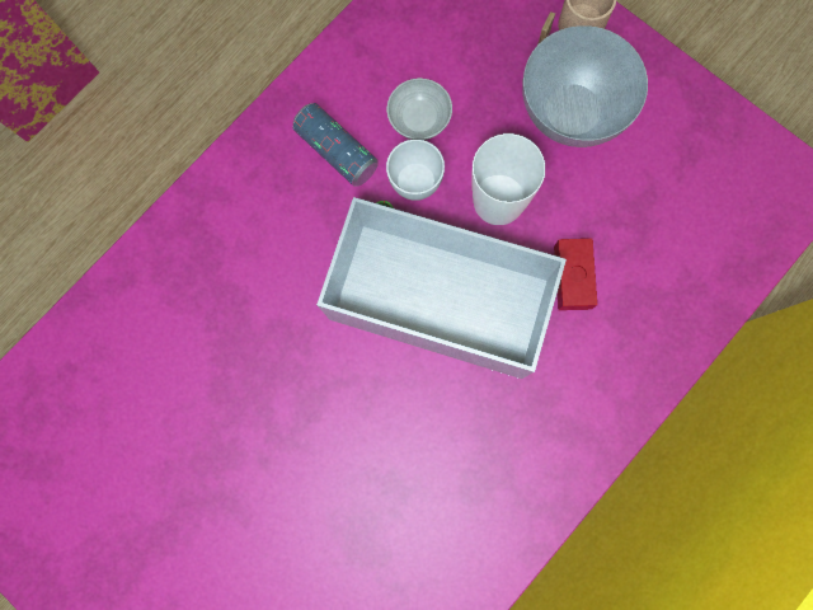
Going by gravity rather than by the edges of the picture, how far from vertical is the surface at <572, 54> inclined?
31 deg.
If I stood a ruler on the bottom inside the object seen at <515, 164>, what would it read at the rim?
5 inches.
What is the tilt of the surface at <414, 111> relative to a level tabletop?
0 deg.
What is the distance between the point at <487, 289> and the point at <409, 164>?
9 inches.
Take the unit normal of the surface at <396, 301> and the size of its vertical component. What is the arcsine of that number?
90 deg.
